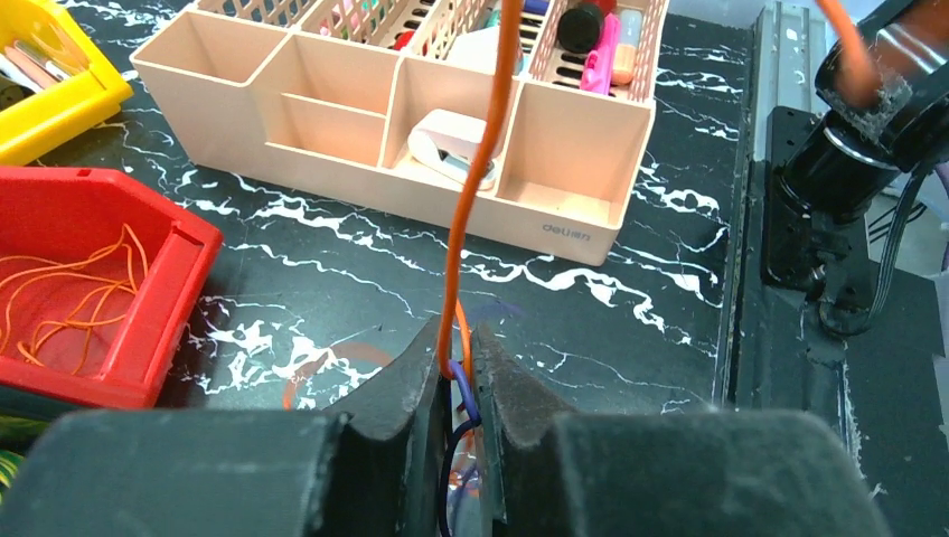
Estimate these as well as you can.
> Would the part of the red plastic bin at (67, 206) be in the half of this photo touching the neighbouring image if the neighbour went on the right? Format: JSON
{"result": "no"}
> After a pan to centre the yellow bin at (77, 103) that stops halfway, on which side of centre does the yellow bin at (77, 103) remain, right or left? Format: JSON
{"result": "left"}
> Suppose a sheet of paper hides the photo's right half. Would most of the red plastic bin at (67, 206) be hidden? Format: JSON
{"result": "no"}
